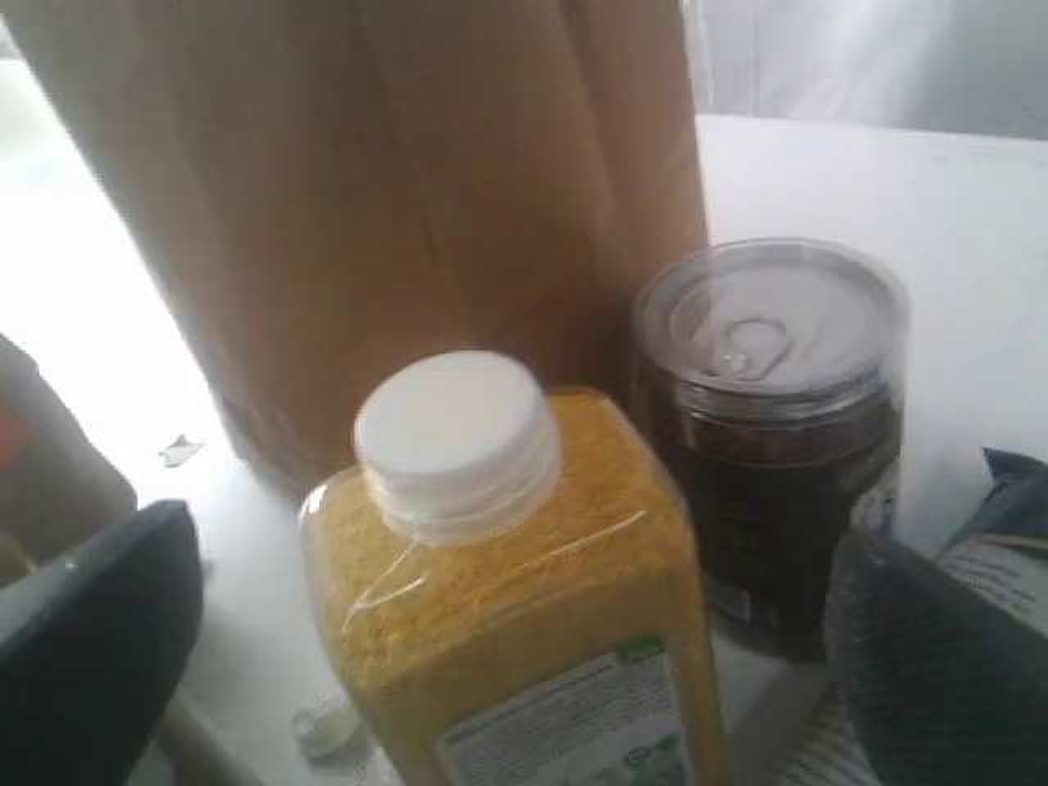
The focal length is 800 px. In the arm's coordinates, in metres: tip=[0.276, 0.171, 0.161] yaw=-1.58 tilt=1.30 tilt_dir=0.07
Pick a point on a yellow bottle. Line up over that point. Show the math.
Yellow bottle: pixel (503, 564)
Going straight down, the gripper lands: below the image
Offset right in the image: about -0.012 m
Offset up in the image: about 0.031 m
Image right, in the arm's axes = (cos(yaw), sin(yaw)) = (cos(-1.58), sin(-1.58)) = (-0.009, -1.000)
Image up, in the arm's axes = (-sin(yaw), cos(yaw)) = (1.000, -0.009)
Move = offset right * image right + offset up * image up = -0.012 * (-0.009, -1.000) + 0.031 * (1.000, -0.009) = (0.031, 0.012) m
New position = tip + move = (0.276, 0.171) + (0.031, 0.012) = (0.307, 0.183) m
Length of the move = sqrt(0.031^2 + 0.012^2) = 0.033 m
Lined up before moving (within 0.02 m)? 0.033 >= 0.02, so no
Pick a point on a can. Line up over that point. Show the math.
Can: pixel (773, 339)
Going straight down, the gripper lands: below the image
Offset right in the image: about 0.060 m
Offset up in the image: about 0.108 m
Image right, in the arm's axes = (cos(yaw), sin(yaw)) = (cos(-1.58), sin(-1.58)) = (-0.009, -1.000)
Image up, in the arm's axes = (-sin(yaw), cos(yaw)) = (1.000, -0.009)
Move = offset right * image right + offset up * image up = 0.060 * (-0.009, -1.000) + 0.108 * (1.000, -0.009) = (0.107, -0.061) m
New position = tip + move = (0.276, 0.171) + (0.107, -0.061) = (0.383, 0.110) m
Length of the move = sqrt(0.107^2 + (-0.061)^2) = 0.123 m
Lined up before moving (within 0.02 m)? 0.123 >= 0.02, so no
